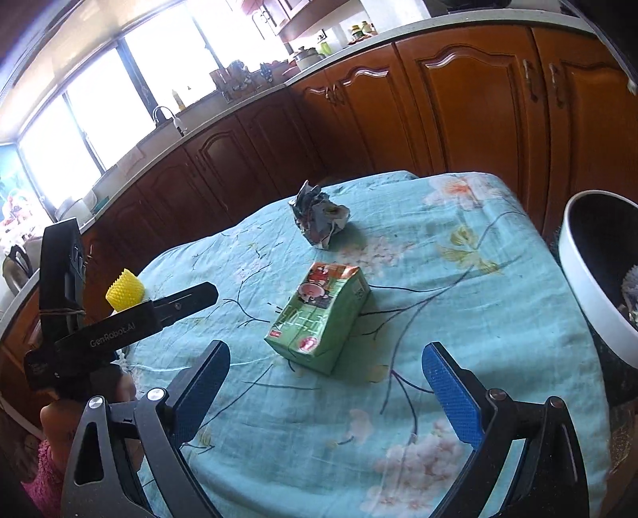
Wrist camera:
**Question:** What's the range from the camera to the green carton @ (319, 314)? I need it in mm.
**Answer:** That's 174 mm.

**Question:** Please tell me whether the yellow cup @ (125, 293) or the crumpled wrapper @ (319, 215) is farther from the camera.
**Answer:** The yellow cup is further.

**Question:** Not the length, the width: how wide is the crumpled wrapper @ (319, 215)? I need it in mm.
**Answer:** Just about 61 mm.

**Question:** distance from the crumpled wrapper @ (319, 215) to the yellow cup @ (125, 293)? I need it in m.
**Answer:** roughly 0.448 m

